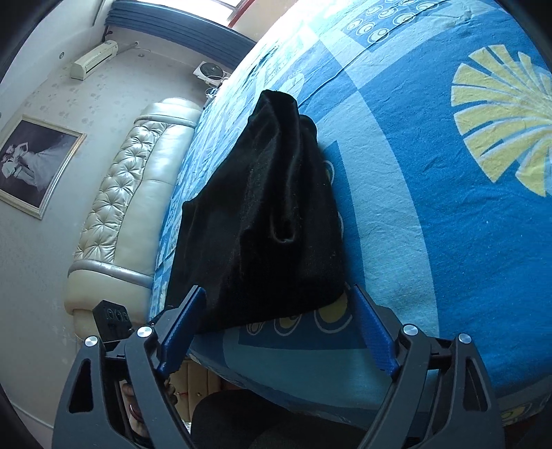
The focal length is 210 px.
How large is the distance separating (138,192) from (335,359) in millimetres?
1369

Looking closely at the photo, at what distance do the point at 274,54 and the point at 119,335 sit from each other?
76.1cm

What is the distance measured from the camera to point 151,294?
2.998 feet

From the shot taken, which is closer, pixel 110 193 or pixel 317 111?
pixel 317 111

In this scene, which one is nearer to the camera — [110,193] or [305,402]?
[305,402]

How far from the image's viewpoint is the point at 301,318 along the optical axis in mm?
141

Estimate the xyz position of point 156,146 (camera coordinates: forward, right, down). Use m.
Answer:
(1.257, -0.886, -0.620)

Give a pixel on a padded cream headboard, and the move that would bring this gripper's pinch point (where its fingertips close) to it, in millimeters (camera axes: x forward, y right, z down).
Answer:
(138, 193), offset (954, -867, -270)

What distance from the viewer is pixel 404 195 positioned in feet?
0.342

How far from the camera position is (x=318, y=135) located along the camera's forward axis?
0.611ft

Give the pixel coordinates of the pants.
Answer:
(269, 214)

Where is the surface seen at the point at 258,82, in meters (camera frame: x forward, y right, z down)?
(0.463, -0.053, -0.400)

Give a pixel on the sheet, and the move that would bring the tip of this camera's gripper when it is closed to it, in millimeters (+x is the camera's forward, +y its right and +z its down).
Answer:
[431, 225], offset (-42, 76, -40)

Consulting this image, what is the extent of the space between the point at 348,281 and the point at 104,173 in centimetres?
181.0

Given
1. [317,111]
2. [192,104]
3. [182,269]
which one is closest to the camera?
[317,111]

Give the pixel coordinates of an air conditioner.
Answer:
[95, 59]

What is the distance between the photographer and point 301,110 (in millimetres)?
227

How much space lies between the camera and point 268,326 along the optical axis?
0.165 metres

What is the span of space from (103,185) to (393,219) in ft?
5.085

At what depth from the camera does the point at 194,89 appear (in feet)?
6.614

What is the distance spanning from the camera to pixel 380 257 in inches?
4.23
